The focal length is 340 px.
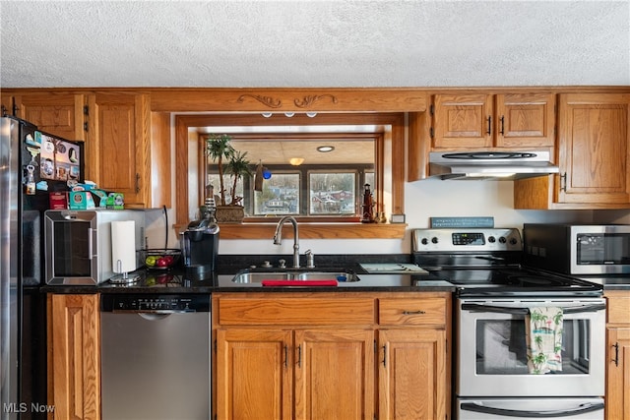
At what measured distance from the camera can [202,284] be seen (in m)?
1.82

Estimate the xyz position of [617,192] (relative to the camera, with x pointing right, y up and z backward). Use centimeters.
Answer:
(185, 11, -207)

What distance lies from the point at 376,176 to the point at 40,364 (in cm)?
232

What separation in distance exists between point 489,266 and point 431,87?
129cm

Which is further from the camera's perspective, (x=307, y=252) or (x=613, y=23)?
(x=307, y=252)

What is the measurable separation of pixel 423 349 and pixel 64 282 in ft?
6.31

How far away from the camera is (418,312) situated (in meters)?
1.79

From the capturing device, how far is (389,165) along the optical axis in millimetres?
2506

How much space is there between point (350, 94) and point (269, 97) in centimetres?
50

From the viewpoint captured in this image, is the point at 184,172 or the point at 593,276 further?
the point at 184,172

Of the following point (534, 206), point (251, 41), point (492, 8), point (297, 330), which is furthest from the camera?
point (534, 206)

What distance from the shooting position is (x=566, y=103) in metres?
2.07

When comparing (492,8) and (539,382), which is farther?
(539,382)

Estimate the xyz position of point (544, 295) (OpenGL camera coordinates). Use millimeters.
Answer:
(1184, -441, -1746)

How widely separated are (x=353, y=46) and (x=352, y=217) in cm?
133

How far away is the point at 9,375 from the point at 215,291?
0.99 m

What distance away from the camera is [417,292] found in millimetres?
1796

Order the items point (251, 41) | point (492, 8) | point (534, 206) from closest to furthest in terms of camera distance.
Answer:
1. point (492, 8)
2. point (251, 41)
3. point (534, 206)

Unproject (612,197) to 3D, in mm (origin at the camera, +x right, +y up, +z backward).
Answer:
(1815, 78, -2066)

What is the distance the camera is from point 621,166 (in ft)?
6.77

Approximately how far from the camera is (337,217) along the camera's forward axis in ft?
8.48

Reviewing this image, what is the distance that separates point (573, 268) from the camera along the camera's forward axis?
6.59ft

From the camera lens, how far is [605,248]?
2.04 meters
